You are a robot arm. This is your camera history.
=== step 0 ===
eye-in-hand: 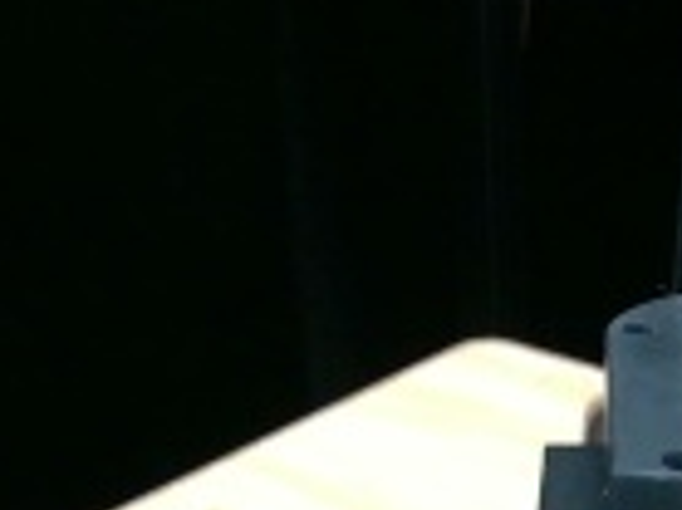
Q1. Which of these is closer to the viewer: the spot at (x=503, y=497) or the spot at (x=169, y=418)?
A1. The spot at (x=503, y=497)

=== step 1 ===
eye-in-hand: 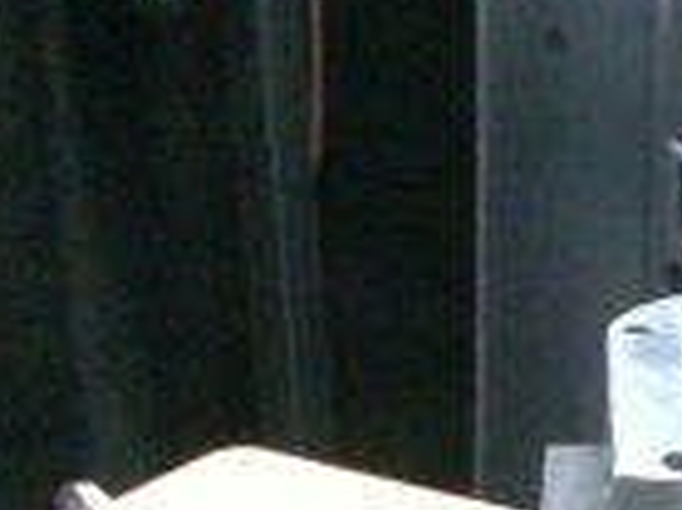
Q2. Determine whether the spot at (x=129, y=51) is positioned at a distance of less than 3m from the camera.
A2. Yes

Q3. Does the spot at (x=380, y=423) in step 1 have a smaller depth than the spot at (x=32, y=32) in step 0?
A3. No

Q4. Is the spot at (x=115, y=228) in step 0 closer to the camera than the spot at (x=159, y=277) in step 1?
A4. Yes

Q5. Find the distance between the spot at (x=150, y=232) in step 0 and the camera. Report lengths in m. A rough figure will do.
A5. About 1.4m

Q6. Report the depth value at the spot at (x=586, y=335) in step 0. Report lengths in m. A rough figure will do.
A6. About 1.6m

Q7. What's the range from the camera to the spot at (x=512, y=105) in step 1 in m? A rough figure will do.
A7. About 1.6m

